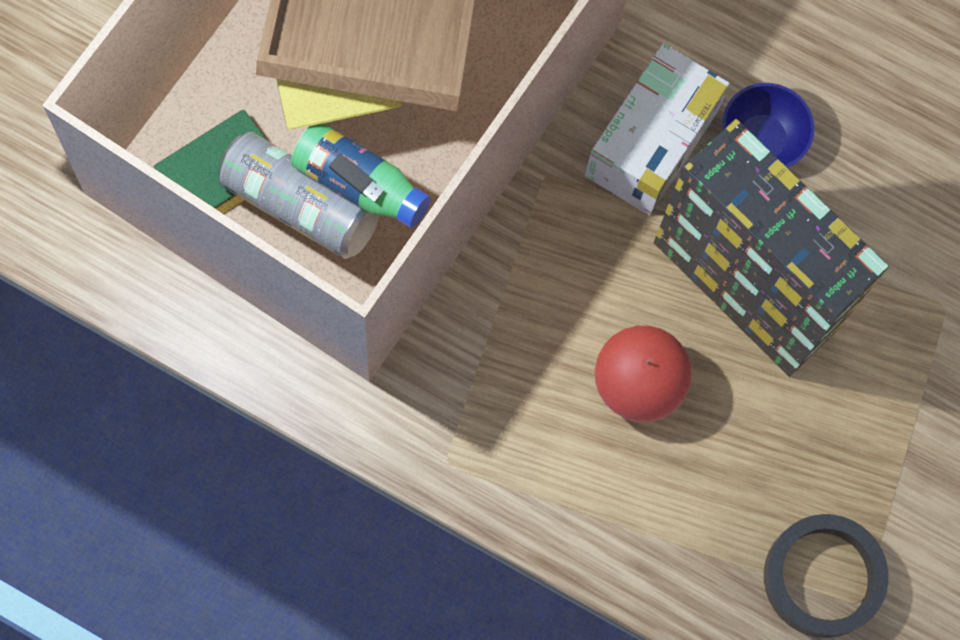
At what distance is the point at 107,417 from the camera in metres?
2.384

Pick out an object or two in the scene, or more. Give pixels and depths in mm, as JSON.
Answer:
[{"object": "box", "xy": [656, 129], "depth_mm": 1781}]

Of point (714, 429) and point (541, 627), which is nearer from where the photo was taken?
point (714, 429)

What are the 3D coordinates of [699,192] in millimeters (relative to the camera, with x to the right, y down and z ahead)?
(172, -100, 1643)

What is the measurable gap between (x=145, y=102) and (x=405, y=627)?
77.9 centimetres

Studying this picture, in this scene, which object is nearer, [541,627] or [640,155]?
[640,155]

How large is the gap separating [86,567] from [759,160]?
1.047 m

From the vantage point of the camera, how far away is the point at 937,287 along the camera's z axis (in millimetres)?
1829

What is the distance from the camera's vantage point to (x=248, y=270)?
168.5 cm

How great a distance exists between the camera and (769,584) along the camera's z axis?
173.4cm

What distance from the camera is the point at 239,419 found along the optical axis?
2.389 metres

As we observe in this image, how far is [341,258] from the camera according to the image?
5.949ft

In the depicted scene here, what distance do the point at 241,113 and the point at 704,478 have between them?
1.663 ft

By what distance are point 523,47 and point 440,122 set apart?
103 mm

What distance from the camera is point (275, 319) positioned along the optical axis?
179.7 centimetres

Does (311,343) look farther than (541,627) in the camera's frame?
No

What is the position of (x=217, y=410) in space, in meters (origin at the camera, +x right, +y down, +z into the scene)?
(-0.300, 0.103, 2.391)

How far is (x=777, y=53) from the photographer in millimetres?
1879
